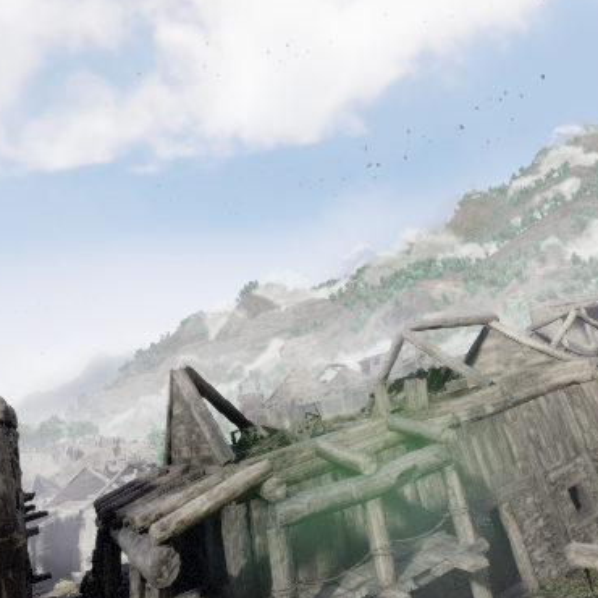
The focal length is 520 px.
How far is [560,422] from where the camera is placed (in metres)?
17.2

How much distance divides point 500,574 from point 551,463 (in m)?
3.86

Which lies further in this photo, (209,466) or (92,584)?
(92,584)

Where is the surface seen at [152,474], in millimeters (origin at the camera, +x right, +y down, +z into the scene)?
(-5251, 6548, 20705)

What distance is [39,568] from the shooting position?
56.3 metres

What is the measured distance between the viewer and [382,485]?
1174 cm

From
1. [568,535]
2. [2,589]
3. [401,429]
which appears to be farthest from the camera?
[568,535]

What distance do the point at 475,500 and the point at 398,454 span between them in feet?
9.47

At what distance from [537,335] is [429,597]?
90.6 feet

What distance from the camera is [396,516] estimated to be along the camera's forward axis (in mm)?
14046

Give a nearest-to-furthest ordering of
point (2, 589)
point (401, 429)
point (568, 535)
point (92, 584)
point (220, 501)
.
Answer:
point (220, 501)
point (2, 589)
point (401, 429)
point (568, 535)
point (92, 584)

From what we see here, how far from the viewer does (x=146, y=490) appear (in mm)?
16355

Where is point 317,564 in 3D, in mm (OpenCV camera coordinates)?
(576, 6457, 13030)

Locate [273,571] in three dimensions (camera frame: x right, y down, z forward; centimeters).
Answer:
(-38, 532, 1062)

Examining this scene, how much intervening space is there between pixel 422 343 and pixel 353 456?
9.18 m

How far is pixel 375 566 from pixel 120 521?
6734 millimetres

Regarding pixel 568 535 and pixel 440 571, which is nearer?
pixel 440 571

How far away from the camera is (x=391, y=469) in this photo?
39.5 ft

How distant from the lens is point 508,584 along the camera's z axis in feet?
50.1

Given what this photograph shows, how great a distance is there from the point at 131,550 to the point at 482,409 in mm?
10443

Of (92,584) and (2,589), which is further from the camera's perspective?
(92,584)

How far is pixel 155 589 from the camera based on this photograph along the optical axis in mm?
9945

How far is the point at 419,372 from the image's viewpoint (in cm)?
2377
